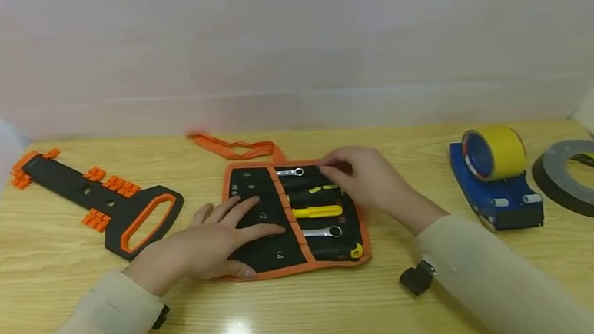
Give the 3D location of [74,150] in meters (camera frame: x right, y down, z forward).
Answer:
(-0.396, -0.031, 0.609)

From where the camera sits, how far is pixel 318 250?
506mm

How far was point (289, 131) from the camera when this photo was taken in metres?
0.64

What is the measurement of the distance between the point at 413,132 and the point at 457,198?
0.440 feet

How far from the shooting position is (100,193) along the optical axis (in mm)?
557

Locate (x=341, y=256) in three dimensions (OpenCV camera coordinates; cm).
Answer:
(5.6, 12.7, 49.7)

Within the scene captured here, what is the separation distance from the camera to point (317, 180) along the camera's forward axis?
57.2 cm

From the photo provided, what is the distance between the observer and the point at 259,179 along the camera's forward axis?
1.899 ft

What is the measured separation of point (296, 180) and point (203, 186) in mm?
150

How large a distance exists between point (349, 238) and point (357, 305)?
3.61 inches

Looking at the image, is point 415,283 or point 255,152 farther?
point 255,152

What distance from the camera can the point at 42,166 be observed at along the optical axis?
1.897 ft

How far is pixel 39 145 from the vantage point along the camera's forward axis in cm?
60.8

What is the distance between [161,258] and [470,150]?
48.7 centimetres

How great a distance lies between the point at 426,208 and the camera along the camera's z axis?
45.4 centimetres

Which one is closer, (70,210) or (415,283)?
(415,283)

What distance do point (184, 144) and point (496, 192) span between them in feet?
1.63

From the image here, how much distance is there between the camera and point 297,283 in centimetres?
49.2

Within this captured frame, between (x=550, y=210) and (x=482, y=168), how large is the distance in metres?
0.10

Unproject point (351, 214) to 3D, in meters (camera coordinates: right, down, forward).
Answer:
(0.077, 0.075, 0.553)
